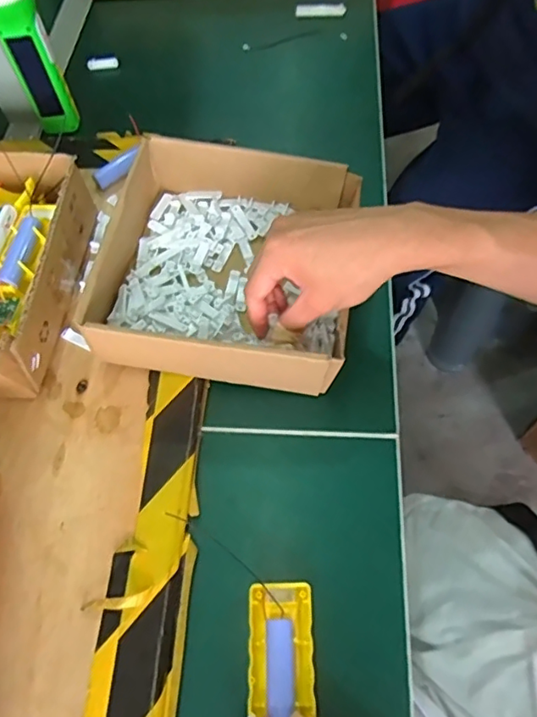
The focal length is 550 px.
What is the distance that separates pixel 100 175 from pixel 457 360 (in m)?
0.95

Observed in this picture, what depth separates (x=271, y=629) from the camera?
0.36m

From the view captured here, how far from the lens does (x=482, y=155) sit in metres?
0.84

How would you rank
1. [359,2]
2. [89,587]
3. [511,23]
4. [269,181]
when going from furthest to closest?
[511,23], [359,2], [269,181], [89,587]

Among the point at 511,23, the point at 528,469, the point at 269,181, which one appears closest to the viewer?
the point at 269,181

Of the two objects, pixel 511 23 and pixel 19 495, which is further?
pixel 511 23

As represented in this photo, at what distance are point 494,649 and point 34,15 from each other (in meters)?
0.69

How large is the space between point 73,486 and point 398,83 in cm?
80.5

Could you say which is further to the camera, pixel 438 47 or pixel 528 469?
pixel 528 469

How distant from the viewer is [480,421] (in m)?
1.23

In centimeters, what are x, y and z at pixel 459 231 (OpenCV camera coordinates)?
(13.0, -8.6, 37.7)

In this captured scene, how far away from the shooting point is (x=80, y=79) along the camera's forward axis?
0.70 metres

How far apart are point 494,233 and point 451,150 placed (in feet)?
1.78

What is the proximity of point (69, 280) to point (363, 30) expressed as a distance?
0.53 meters

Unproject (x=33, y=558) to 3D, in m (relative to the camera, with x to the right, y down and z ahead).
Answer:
(-0.173, 0.148, 0.407)

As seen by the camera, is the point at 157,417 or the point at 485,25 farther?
the point at 485,25

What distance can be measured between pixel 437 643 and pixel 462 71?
80.2cm

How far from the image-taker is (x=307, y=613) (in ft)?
1.25

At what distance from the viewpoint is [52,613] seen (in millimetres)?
388

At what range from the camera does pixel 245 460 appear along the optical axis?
1.470 ft

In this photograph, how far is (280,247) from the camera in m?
0.39

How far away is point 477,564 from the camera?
0.47 m

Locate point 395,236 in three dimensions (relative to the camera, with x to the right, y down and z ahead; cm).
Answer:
(8.8, -8.4, 38.0)
